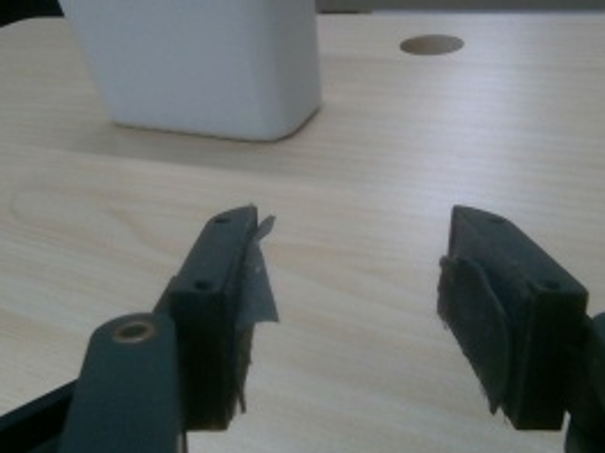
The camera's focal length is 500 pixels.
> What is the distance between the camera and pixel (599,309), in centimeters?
17 cm.
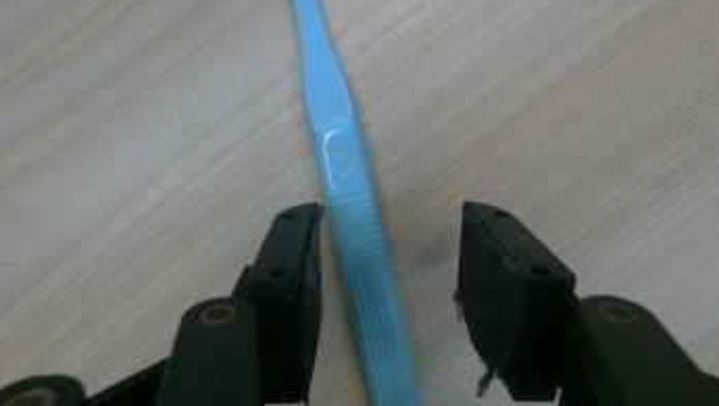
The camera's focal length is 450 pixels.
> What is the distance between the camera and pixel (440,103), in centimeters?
12 cm.
